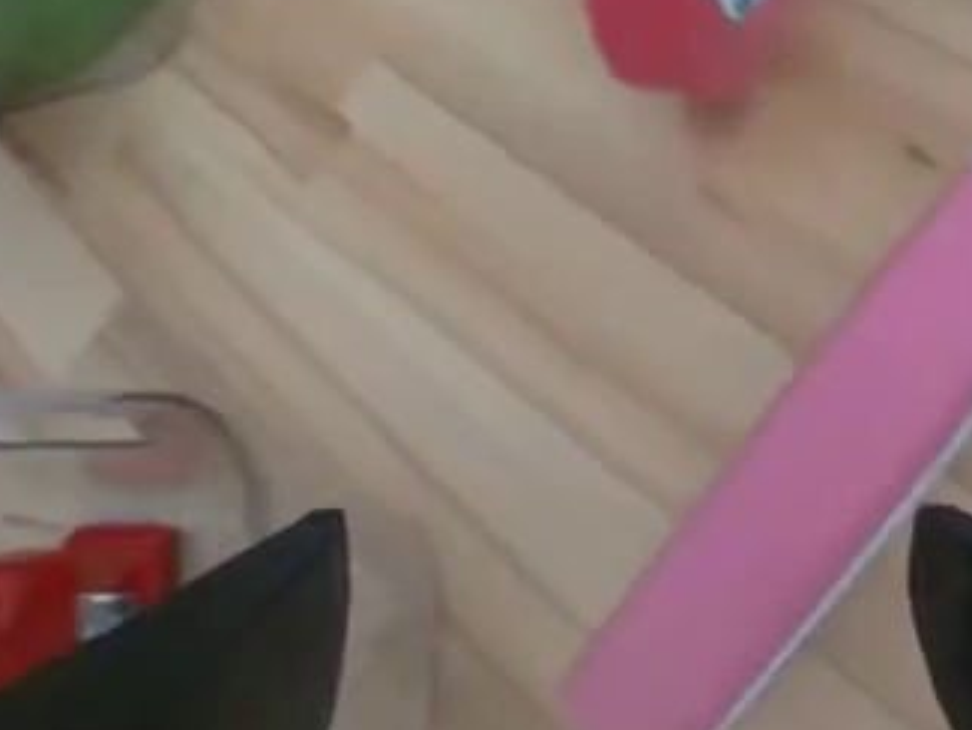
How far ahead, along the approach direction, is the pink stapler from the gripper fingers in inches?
3.3
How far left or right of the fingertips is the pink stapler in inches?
right 2.3
